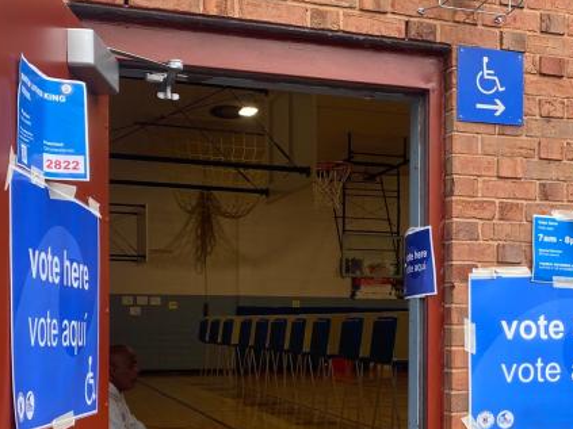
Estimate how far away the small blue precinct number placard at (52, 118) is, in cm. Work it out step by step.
Edges: (21, 57), (87, 181)
Real size ≈ 31.0 cm
Size in pixels = √((87 - 21)² + (181 - 57)²) = 140 px
Focal length ≈ 890 px
Distance from the camera = focal length × real size / size in pixels = 890 × 31.0 / 140 = 197.1 cm
